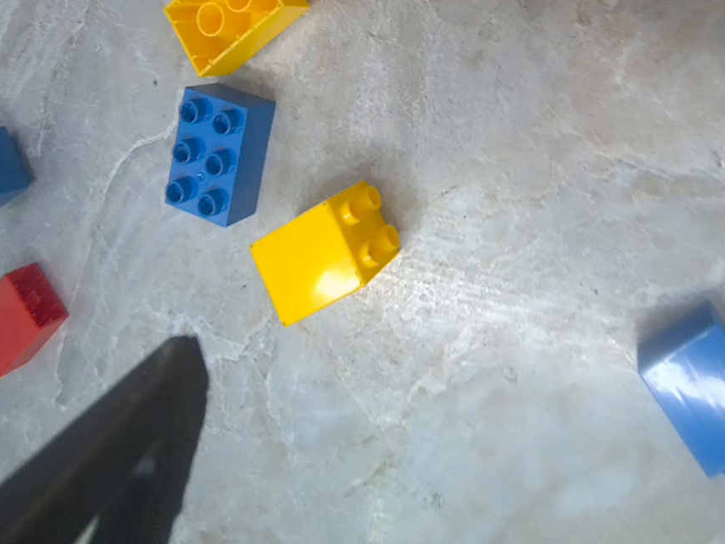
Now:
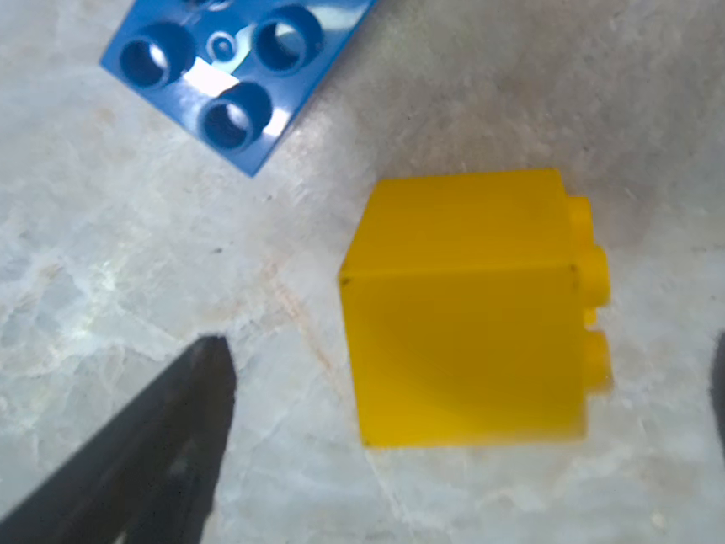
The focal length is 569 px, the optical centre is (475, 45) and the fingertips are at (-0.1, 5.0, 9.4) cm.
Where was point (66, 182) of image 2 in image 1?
[179, 276]
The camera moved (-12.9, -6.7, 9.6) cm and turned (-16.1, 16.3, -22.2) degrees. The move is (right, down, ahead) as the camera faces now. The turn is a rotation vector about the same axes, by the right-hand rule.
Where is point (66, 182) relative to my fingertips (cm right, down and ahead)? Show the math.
In image 1: (179, 276)
Lens distortion: small
Without the rotation = (179, 276) rotated by (16.1, -16.3, 22.2) degrees = (-96, -44)
Shift in y = -44 - 182 = -226 px
Pixels from centre = -44 - 45 = -89 px
Depth = (focal length * move down - pixels from centre * move ahead) / shift = (569 * (-6.7) - (-89) * 9.6) / (-226) = (-3812.3 - (-854.4)) / (-226) = -2957.9 / (-226) = 13.1 cm
Right of the camera: about -9.4 cm
Down from the camera: about 3.0 cm
Offset = (right, down, depth) - fingertips = (-9.4, 3.0, 13.1) - (-0.1, 5.0, 9.4) = (-9.3, -2.0, 3.7) cm
Between the fingers? no
